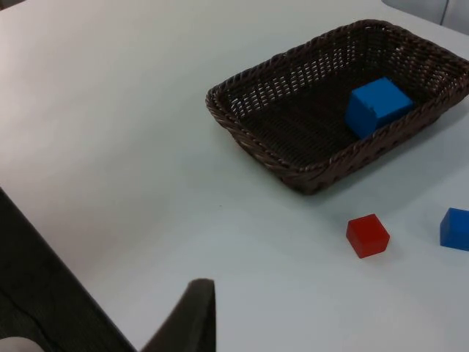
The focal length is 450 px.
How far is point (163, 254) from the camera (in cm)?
46.5
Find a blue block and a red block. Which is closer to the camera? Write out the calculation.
Blue block: at (378, 103), depth ≈ 50.5 cm
Red block: at (368, 237), depth ≈ 43.6 cm
Depths: 43.6 < 50.5
Closer to the camera: red block
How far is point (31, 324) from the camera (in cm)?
122.7
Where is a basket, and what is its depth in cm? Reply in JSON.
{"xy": [282, 108], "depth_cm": 59.1}
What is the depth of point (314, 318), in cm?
41.1
